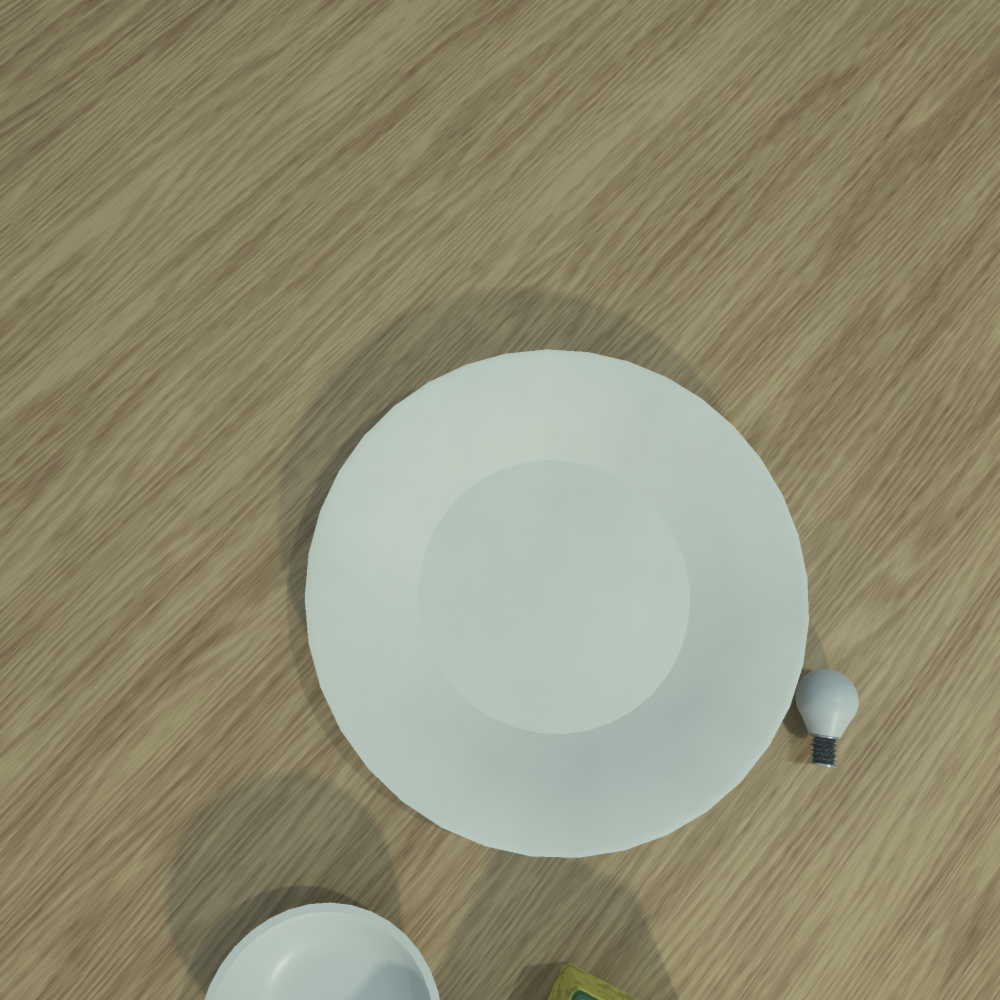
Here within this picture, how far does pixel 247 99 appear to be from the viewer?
0.39m

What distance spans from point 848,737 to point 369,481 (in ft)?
0.75

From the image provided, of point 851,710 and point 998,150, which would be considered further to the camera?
point 998,150

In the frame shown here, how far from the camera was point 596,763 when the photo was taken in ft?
1.08

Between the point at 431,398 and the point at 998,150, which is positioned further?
the point at 998,150

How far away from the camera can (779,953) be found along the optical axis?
1.077ft

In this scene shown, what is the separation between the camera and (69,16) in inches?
15.61

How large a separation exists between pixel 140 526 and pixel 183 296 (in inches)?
4.15

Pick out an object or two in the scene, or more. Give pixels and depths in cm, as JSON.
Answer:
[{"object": "plate", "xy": [557, 603], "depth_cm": 34.8}]

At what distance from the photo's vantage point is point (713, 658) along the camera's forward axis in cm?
34.2

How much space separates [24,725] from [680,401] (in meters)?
0.30

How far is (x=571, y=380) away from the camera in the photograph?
1.161ft

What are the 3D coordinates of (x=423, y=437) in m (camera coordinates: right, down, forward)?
(-0.032, -0.026, 0.347)

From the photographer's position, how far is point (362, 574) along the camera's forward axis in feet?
1.10

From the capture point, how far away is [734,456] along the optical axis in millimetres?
349

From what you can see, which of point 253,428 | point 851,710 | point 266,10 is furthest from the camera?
point 266,10

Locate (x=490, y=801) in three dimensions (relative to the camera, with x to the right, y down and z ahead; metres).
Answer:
(-0.004, 0.116, 0.317)

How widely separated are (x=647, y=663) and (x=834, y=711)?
75 millimetres
